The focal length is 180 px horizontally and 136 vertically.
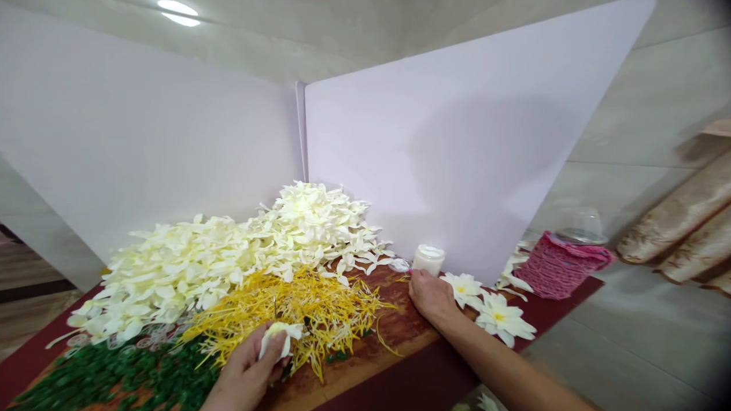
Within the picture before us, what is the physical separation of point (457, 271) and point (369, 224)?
27.1cm

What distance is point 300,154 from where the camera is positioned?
23.43 inches

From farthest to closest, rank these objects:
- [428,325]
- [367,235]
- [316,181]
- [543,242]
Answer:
[316,181], [367,235], [543,242], [428,325]

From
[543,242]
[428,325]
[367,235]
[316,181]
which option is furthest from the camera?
[316,181]

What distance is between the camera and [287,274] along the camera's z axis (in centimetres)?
37.4

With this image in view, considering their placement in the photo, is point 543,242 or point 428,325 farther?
point 543,242

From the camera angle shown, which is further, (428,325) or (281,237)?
(281,237)

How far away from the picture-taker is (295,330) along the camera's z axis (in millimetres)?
245

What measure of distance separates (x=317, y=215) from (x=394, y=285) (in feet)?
0.924

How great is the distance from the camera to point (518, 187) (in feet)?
1.089

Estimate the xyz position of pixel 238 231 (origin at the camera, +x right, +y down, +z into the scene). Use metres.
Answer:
(-0.304, 0.084, 0.421)

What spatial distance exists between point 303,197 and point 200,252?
255 mm

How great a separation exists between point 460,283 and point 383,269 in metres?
0.178

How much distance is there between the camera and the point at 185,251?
13.68 inches

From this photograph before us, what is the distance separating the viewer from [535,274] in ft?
1.340

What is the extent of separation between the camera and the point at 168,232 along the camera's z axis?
0.361 metres

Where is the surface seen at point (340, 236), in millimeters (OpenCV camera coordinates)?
(-68, 110, 480)

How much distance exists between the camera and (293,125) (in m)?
0.560

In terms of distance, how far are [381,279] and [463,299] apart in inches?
6.84

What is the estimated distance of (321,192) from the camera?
18.08 inches

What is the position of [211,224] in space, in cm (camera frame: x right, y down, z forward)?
(-36.3, 5.8, 41.0)

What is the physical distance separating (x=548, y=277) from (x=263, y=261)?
609 millimetres
